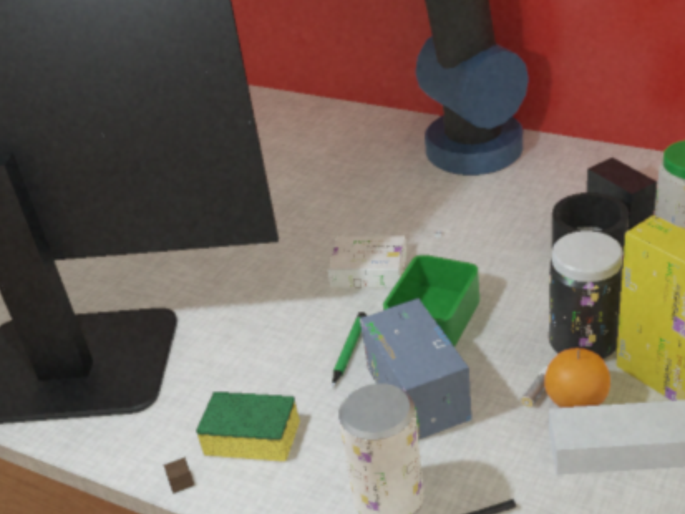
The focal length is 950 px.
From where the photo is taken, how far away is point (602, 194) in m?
1.154

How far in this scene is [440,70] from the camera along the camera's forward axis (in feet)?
4.162

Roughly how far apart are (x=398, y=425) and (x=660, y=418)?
0.265 metres

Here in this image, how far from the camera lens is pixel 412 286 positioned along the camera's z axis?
1100mm

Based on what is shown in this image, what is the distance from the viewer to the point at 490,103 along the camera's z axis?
4.133 feet

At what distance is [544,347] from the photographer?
1.017 metres

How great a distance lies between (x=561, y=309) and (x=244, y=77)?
1.282ft

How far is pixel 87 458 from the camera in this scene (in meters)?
0.973

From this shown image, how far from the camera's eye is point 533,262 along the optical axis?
1139 millimetres

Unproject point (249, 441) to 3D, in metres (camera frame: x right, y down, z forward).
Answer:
(-0.089, 0.180, 0.924)

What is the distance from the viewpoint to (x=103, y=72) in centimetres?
86.9

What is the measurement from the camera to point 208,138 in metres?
0.906

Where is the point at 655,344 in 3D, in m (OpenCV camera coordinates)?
(0.309, 0.086, 0.910)

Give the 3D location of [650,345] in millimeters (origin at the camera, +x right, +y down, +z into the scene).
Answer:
(307, 88, 917)
